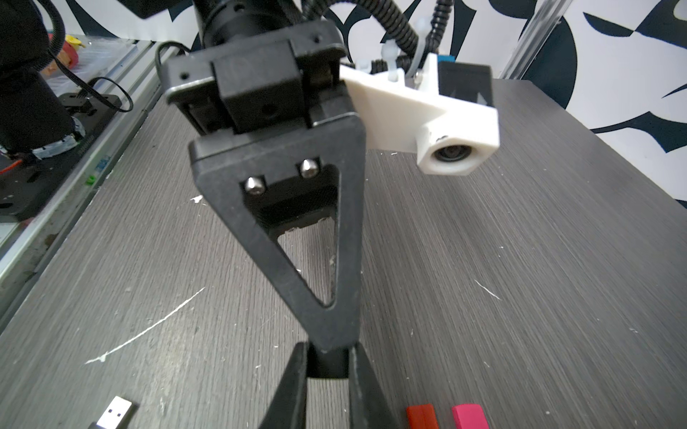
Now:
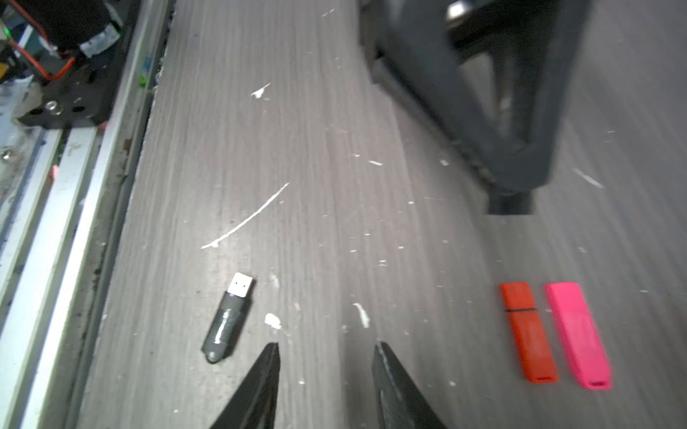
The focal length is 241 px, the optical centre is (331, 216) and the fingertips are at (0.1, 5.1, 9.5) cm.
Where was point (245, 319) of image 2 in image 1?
out of view
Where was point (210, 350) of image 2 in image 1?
out of view
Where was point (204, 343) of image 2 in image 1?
out of view
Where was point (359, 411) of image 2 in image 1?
out of view
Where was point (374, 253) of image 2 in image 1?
[278, 369]
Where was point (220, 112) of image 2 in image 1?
[155, 213]
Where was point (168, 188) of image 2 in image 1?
[72, 290]
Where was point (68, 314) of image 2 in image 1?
out of view
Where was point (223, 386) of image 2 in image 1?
out of view
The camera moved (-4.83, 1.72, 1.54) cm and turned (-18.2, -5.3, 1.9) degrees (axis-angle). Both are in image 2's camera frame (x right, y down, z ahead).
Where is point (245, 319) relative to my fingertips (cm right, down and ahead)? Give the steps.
Match in image 1: out of view, so can't triangulate
Depth ≈ 16.3 cm
Right of the camera ≈ -5.8 cm
Down from the camera ≈ 6.5 cm
From the fingertips = (right, down, depth) − fingertips = (-5.8, 6.5, 16.3) − (0.1, 5.1, 9.5) = (-5.9, 1.4, 6.8) cm
Between the fingers? no
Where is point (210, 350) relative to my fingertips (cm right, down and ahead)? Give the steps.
Match in image 1: out of view, so can't triangulate
Depth ≈ 15.0 cm
Right of the camera ≈ -7.5 cm
Down from the camera ≈ 7.8 cm
From the fingertips = (right, down, depth) − fingertips = (-7.5, 7.8, 15.0) − (0.1, 5.1, 9.5) = (-7.6, 2.7, 5.5) cm
Between the fingers? no
